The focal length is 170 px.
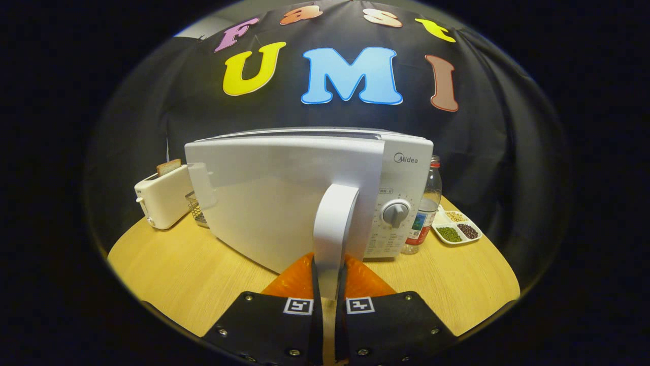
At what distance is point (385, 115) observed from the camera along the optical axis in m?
0.489

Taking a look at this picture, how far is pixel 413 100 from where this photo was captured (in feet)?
1.455

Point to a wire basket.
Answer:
(197,209)

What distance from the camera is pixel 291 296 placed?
0.077 metres

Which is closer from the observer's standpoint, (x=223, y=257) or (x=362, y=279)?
(x=362, y=279)

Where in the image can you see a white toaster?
(162, 201)

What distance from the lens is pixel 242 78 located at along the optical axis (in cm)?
47.3

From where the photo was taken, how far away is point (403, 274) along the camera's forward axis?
23.7 centimetres

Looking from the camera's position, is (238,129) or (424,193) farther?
(238,129)

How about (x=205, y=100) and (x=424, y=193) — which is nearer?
(x=424, y=193)

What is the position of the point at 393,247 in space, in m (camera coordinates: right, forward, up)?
(0.106, 0.248, -0.111)

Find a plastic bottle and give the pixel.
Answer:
(426, 208)

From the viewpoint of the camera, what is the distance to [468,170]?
49.4cm

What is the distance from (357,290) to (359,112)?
1.853ft

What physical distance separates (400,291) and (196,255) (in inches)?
15.96

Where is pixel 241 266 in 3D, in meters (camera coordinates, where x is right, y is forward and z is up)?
(-0.156, 0.238, -0.156)

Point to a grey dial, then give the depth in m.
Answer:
(396,212), 0.204 m

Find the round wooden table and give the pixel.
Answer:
(177, 274)

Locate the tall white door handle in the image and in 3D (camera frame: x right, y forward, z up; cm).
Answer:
[332, 218], at (0.2, 10.0, -2.0)

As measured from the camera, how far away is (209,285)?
0.177 m

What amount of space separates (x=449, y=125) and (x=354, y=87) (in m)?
0.384

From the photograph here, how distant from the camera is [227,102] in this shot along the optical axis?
519 mm

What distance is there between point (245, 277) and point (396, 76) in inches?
29.44
